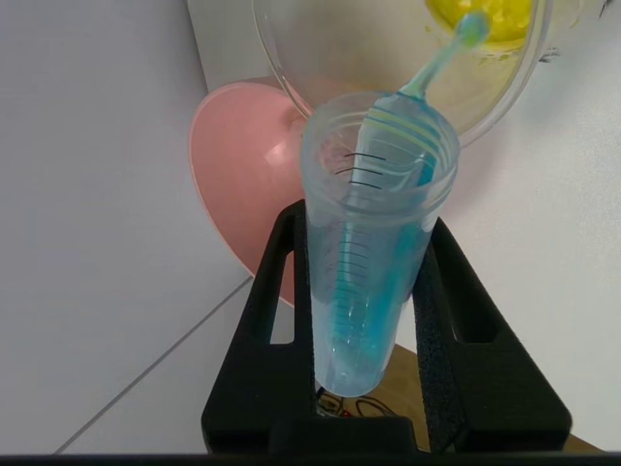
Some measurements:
Operator: Give a pixel on a tube, and its distance along the optical axis in mm.
Robot: x=372, y=272, 102 mm
Operator: How far is the point at x=28, y=35 from me, looking through this camera?
Robot: Roughly 222 mm.
Operator: Which one is farther, camera-wise: the point at x=501, y=47 or the point at x=218, y=114?
Robot: It's the point at x=218, y=114.
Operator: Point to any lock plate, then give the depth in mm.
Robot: I'd need a view that shows the lock plate, and this one doesn't.
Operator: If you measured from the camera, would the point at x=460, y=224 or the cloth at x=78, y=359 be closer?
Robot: I can't see the cloth here.
